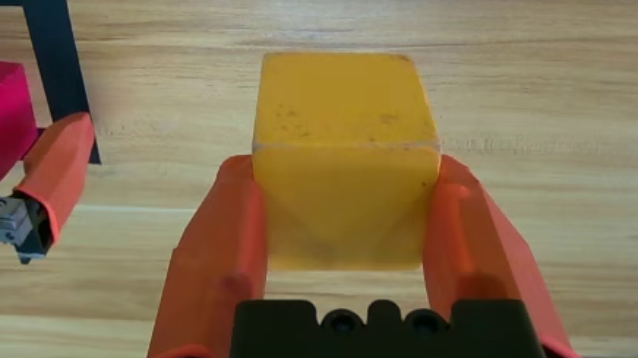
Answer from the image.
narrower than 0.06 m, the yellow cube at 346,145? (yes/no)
Yes.
